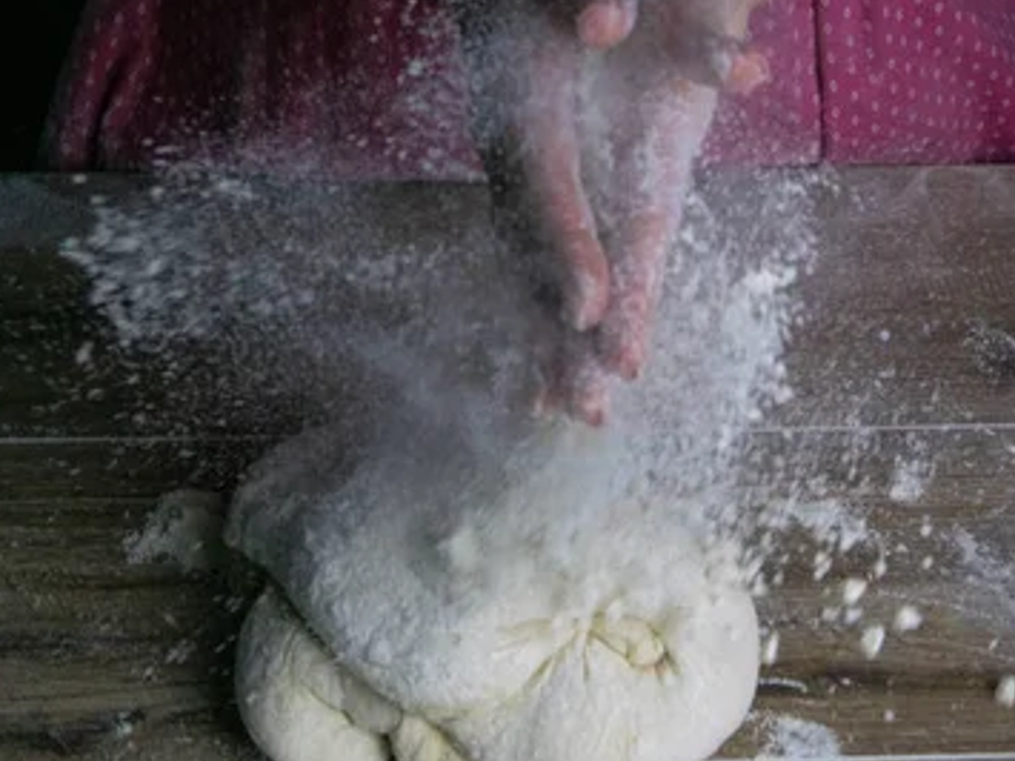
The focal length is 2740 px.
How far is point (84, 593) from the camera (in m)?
0.909
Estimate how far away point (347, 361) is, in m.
1.000
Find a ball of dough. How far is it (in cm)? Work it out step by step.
Position in the image: (487, 630)
Edge pixels: (264, 596), (756, 682)
Size in the image = √((756 − 264)² + (682 − 596)²) = 499 px
Physical size ≈ 15.9 cm
Depth = focal length × physical size ÷ size in the image = 2740 × 15.9 ÷ 499 = 87.3 cm
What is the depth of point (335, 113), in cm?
110.7
